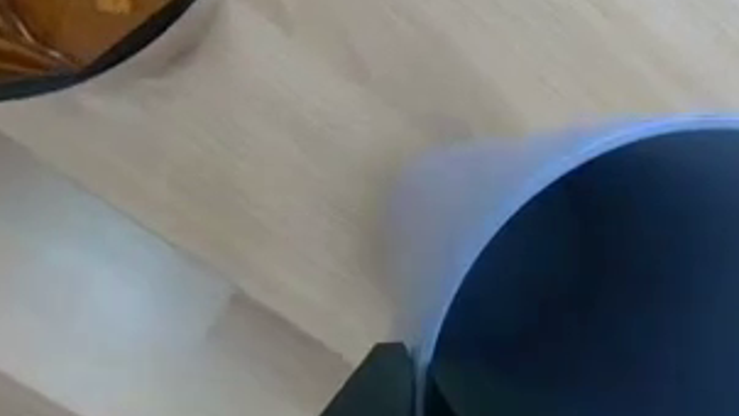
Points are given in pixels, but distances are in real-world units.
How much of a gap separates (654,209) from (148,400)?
196mm

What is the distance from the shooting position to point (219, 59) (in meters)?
0.237

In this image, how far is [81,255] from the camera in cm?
28.1

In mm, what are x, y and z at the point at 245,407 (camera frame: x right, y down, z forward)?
(-46, 74, 291)

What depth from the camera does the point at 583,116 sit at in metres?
0.252

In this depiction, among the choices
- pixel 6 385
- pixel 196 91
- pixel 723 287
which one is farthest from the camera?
pixel 6 385

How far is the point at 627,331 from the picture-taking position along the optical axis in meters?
0.180

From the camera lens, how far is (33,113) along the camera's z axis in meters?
0.231

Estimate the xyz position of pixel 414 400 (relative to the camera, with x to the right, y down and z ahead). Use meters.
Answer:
(0.005, 0.021, 0.088)

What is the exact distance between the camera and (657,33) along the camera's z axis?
0.253 metres

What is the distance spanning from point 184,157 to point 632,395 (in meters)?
0.141

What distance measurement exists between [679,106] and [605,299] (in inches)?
3.75

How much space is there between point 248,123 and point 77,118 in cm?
5.0

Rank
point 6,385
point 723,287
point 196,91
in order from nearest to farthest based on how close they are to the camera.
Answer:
point 723,287 → point 196,91 → point 6,385

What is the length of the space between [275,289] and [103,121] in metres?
0.071

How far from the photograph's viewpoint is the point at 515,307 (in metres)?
0.210

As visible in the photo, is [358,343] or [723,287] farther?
[358,343]

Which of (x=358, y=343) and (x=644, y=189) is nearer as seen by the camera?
(x=644, y=189)

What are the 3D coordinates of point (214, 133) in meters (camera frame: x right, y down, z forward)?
(-0.046, -0.022, 0.238)

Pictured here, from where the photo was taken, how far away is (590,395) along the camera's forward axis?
0.178 metres

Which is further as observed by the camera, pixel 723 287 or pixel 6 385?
pixel 6 385

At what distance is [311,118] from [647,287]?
111 mm

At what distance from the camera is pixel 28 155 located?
277 millimetres
